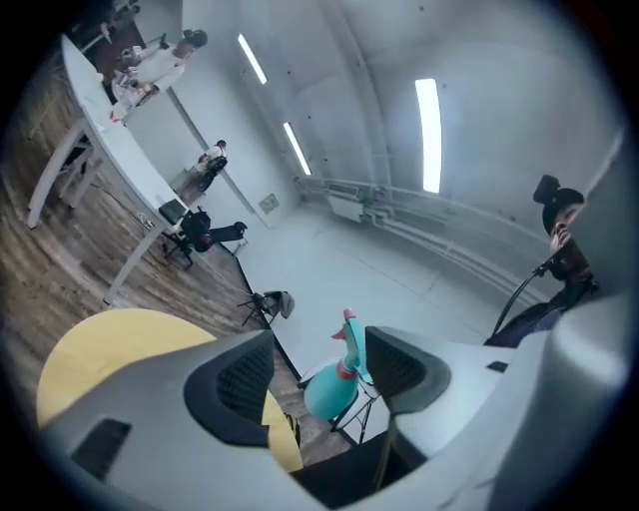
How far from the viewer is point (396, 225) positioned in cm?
267.0

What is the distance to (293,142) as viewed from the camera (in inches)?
122.98

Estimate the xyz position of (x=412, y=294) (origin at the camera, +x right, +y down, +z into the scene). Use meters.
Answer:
(1.638, 0.723, 2.350)

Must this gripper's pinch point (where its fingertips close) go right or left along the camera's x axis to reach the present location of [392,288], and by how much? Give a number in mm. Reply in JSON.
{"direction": "right", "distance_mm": 1336}

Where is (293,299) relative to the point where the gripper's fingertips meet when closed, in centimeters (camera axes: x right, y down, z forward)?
(-48.4, 78.5, 253.3)

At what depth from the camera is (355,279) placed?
2970 mm

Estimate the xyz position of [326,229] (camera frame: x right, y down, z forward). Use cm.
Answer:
(21.9, -71.2, 427.9)

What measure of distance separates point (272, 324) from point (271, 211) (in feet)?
12.825

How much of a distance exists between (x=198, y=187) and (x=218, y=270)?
204.7cm

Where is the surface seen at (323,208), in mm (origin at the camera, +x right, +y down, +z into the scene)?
(159, -1569, 5031)

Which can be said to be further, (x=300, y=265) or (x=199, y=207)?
(x=300, y=265)

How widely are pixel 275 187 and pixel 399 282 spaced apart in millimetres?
4816

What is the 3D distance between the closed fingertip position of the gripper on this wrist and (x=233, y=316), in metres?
2.711

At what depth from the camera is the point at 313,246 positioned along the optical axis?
404.9cm

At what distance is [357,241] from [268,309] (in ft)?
8.202

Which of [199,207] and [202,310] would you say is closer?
[202,310]

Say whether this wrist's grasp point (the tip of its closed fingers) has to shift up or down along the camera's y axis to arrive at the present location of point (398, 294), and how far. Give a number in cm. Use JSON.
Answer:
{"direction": "down", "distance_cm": 68.0}

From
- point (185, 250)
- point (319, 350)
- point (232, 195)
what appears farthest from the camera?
point (232, 195)

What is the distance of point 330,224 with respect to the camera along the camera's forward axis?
4358 mm

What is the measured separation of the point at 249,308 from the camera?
2966 millimetres

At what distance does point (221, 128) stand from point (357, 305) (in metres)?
5.615

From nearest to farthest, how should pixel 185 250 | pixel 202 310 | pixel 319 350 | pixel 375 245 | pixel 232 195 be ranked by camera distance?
pixel 202 310
pixel 185 250
pixel 319 350
pixel 375 245
pixel 232 195

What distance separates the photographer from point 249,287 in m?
3.962

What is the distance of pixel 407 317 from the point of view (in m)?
2.167

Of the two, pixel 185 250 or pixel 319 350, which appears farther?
pixel 319 350

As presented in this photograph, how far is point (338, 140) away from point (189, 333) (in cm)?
407.2

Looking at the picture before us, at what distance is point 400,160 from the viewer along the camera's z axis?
2.395 meters
